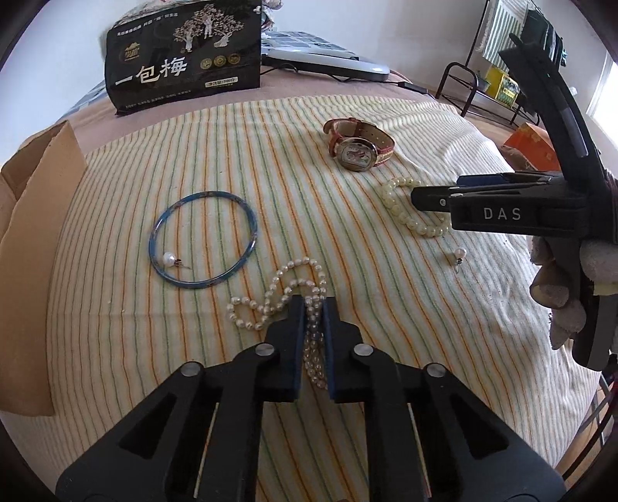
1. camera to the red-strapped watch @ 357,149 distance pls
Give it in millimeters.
175 mm
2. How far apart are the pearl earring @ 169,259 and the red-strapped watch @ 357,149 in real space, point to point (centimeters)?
15.5 cm
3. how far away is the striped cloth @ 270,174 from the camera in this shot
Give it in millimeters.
171 mm
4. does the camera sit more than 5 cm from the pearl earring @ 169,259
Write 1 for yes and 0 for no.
1
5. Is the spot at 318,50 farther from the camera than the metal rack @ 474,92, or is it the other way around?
The metal rack @ 474,92
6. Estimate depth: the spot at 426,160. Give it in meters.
0.213 m
